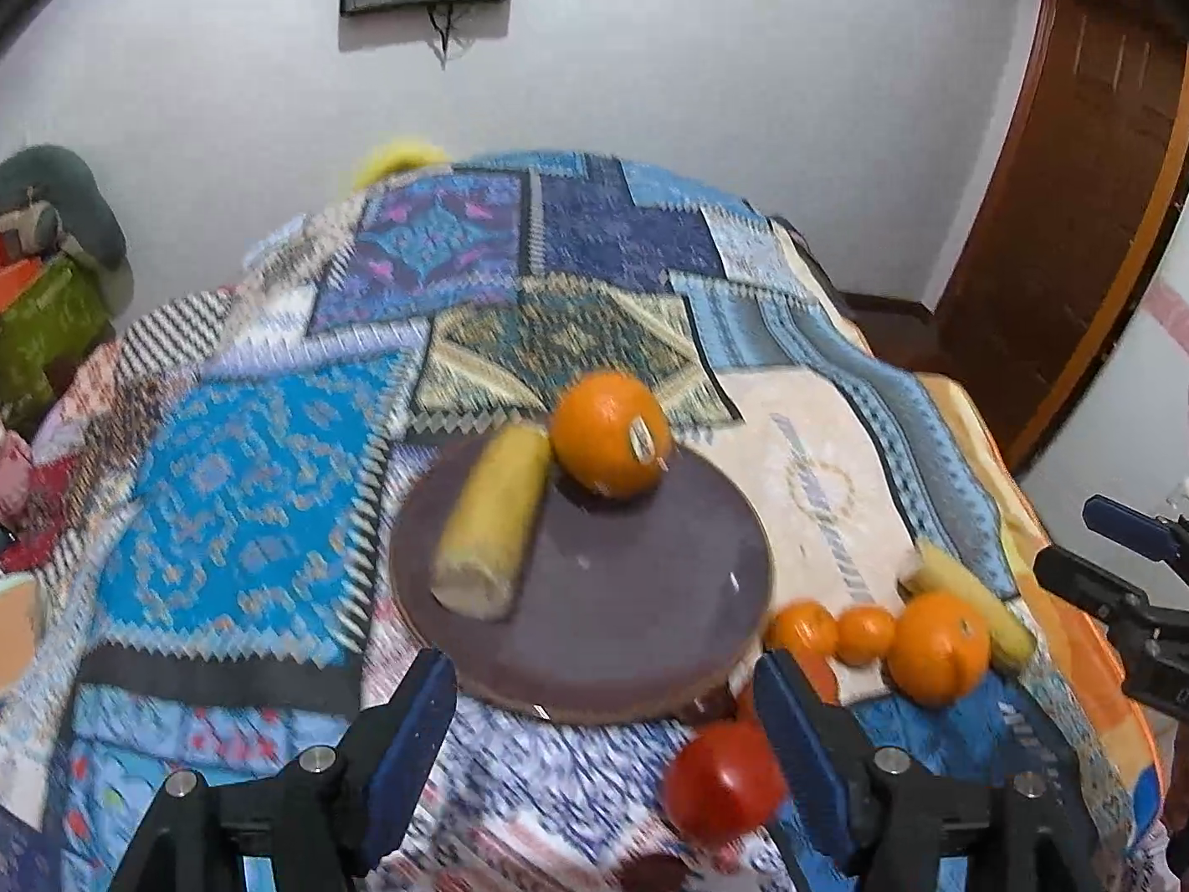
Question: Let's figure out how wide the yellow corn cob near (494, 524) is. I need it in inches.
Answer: roughly 1.6 inches

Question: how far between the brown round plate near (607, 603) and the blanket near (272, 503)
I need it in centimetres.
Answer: roughly 20.7 centimetres

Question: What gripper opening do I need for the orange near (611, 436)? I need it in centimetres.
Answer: roughly 6.5 centimetres

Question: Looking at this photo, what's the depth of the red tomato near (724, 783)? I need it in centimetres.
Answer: roughly 16.0 centimetres

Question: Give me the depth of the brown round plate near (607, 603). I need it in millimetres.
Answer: roughly 250 millimetres

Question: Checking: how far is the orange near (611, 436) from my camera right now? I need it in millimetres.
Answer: roughly 259 millimetres

